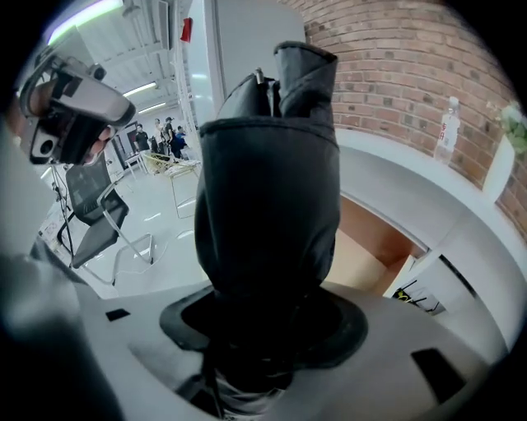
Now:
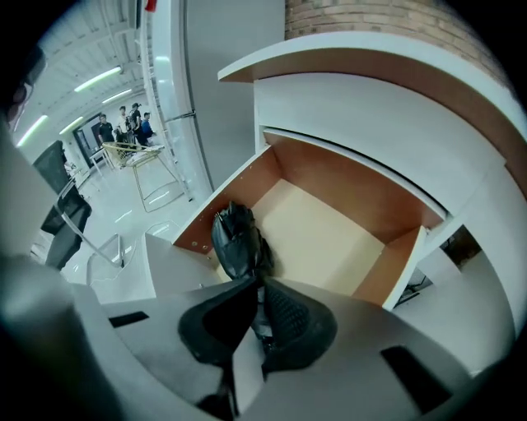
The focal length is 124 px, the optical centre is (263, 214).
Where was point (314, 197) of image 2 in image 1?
hidden
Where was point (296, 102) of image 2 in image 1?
hidden
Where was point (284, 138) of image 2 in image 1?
hidden
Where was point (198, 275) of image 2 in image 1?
hidden
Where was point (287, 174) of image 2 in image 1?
hidden
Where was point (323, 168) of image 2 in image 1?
hidden
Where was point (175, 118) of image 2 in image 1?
hidden
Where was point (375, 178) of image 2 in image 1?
[372, 217]
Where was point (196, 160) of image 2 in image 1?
hidden
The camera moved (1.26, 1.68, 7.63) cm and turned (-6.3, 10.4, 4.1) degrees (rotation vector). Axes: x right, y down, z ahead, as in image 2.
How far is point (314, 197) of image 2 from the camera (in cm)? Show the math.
Match in image 1: hidden, so can't triangulate
Depth by eye: about 25.0 cm
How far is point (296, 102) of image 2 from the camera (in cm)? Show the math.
Match in image 1: hidden, so can't triangulate
Depth by eye: about 11.7 cm
